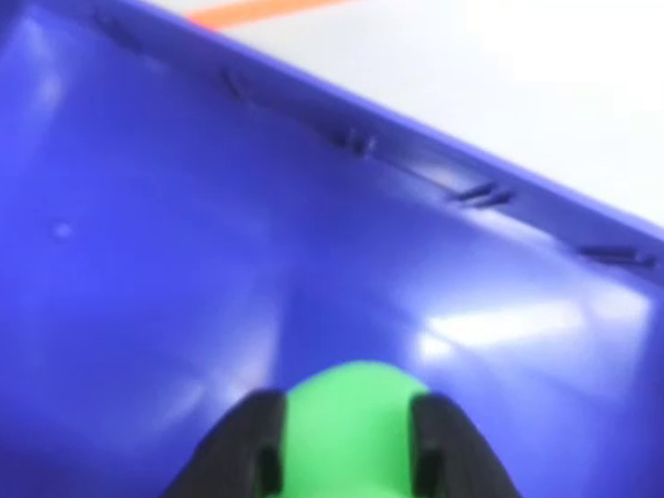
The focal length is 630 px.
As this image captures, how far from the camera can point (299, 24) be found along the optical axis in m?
0.220

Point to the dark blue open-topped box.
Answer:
(84, 284)

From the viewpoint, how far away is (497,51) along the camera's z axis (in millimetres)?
222

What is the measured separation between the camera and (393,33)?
0.728 feet

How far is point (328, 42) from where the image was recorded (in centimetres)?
21.9

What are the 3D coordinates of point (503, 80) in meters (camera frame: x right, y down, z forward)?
(0.059, -0.058, 0.220)

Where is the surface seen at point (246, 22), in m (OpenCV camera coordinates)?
(-0.030, -0.080, 0.218)

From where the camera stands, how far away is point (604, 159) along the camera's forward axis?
0.214 meters

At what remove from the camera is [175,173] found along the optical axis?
0.682 ft

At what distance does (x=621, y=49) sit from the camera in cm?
22.5

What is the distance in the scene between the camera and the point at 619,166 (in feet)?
0.702
